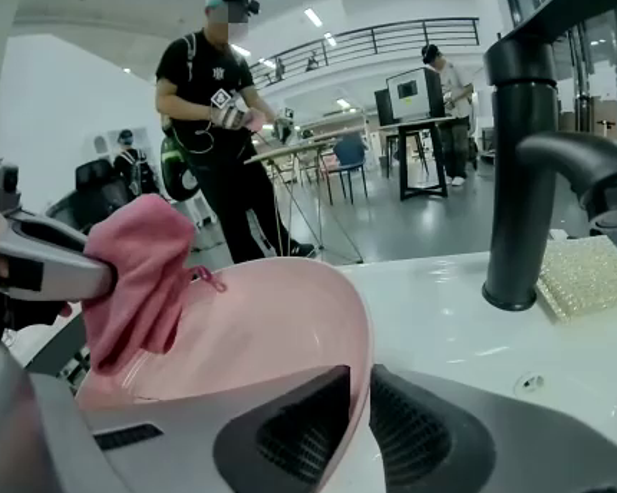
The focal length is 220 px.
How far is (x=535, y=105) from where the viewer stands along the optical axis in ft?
0.203

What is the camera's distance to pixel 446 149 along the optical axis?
194.1cm

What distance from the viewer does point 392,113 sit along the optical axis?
5.992ft

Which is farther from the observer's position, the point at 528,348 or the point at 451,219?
the point at 451,219

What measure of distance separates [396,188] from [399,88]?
1171 millimetres

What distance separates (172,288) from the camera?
179 millimetres

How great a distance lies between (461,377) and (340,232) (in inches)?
63.66

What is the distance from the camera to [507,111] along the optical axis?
0.252 ft

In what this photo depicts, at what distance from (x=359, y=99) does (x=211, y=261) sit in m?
4.512

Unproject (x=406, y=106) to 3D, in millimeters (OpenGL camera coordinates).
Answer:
(825, 1298, -1654)

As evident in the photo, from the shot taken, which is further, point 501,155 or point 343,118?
point 343,118

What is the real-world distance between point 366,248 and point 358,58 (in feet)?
16.131

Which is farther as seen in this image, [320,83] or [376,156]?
[320,83]

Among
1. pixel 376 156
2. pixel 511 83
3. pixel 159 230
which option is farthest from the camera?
pixel 376 156

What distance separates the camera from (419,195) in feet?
6.696

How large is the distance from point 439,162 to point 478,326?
7.428ft

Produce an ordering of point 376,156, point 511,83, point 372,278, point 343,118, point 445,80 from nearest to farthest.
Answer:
point 511,83 < point 372,278 < point 445,80 < point 376,156 < point 343,118

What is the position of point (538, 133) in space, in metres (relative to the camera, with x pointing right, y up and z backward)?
(0.111, 0.062, -0.065)

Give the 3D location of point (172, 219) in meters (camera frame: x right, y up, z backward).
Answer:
(-0.113, 0.022, -0.174)

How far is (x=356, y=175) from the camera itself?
3.232m

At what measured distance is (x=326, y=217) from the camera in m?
2.154

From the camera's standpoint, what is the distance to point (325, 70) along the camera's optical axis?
4202mm

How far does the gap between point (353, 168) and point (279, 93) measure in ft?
12.253
